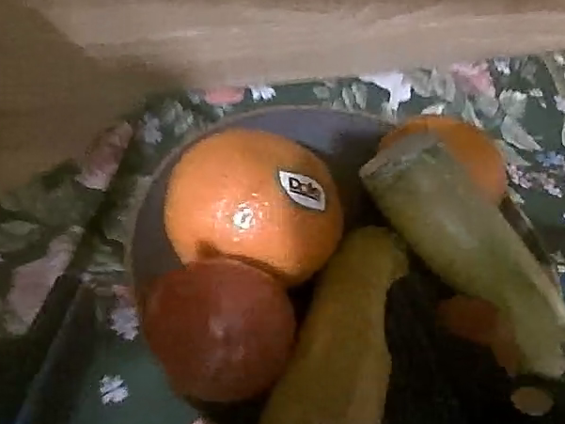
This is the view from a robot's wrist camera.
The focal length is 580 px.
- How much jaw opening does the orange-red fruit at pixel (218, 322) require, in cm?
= 4.4
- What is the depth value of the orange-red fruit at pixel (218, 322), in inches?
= 6.4
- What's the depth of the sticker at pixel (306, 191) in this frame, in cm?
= 20.1
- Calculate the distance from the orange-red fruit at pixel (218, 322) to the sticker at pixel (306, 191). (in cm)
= 5.9
